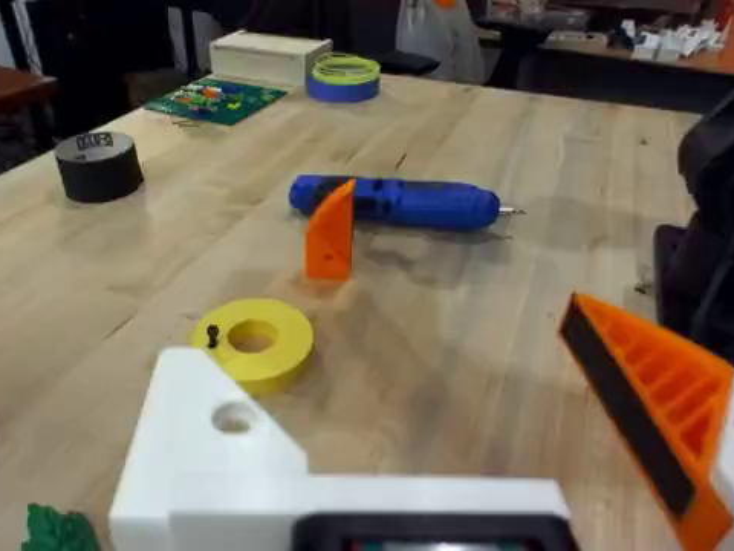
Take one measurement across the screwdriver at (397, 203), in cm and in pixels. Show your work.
Physical size: about 23.4 cm
Edges: (289, 197), (521, 210)
Size in the image = sqrt((521 - 289)^2 + (210 - 197)^2) = 232 px
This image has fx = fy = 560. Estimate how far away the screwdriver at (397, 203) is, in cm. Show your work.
Depth = focal length * physical size / size in the image = 560 * 23.4 / 232 = 56.5 cm
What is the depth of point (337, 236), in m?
0.47
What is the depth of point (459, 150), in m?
0.71
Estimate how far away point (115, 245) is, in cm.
54.2
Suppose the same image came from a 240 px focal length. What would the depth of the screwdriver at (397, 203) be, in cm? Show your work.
Depth = focal length * physical size / size in the image = 240 * 23.4 / 232 = 24.2 cm
